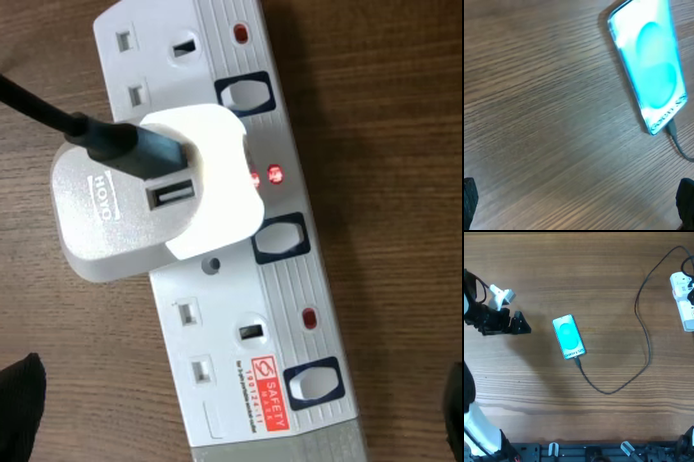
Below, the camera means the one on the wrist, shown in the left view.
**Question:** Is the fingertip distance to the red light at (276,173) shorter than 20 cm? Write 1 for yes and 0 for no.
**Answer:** 1

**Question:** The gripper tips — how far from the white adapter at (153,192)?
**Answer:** 6.1 cm

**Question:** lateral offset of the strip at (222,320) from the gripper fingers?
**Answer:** 0.8 cm left

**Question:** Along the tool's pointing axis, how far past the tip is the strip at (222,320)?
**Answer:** 5.5 cm

